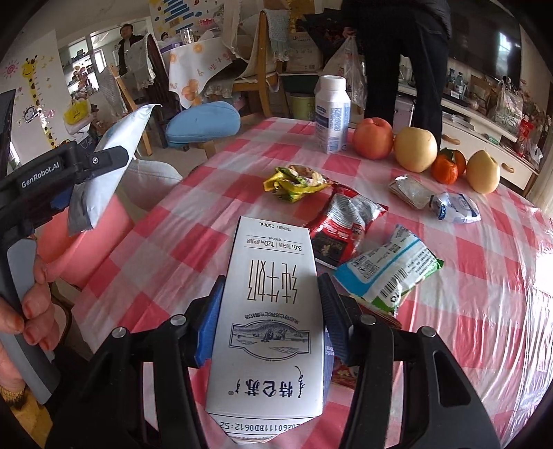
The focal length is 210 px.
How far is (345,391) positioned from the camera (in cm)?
12.1

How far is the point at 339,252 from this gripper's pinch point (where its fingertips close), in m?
0.091

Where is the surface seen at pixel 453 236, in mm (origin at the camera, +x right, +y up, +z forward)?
(232, -13, 201)

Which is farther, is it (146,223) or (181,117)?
(181,117)

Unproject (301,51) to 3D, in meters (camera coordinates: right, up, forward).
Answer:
(0.190, 1.184, 1.073)

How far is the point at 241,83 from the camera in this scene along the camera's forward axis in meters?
1.095

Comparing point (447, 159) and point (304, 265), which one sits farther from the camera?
point (447, 159)

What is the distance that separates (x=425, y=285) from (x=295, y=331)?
16.7 centimetres

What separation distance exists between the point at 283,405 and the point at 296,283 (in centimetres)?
6.2

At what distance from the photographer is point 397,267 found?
15.8 centimetres

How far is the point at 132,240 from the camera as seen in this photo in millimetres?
245

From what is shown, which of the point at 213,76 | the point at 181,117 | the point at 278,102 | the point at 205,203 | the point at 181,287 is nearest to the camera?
the point at 181,287

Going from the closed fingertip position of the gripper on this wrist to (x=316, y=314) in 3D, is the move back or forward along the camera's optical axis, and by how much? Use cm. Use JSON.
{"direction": "back", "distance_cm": 3.5}

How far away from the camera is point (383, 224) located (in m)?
0.227

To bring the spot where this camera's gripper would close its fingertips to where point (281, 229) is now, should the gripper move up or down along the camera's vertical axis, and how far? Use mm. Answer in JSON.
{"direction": "up", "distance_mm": 34}

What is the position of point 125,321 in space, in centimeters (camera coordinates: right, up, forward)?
(-15.8, -10.2, 16.9)

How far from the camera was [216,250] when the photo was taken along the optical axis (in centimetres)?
22.4

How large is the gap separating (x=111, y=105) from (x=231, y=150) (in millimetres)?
1658

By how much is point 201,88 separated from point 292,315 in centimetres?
136.7

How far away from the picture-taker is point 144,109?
16.2 cm

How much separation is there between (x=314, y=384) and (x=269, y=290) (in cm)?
5.1

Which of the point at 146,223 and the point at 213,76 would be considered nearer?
the point at 146,223

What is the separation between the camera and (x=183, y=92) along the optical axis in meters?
1.001

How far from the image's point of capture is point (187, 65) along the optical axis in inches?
35.21

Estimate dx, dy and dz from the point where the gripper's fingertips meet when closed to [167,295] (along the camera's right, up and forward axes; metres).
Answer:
(-0.110, -0.035, 0.061)

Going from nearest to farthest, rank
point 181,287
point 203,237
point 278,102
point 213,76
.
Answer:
point 181,287 < point 203,237 < point 213,76 < point 278,102

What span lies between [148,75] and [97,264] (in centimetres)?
120.6
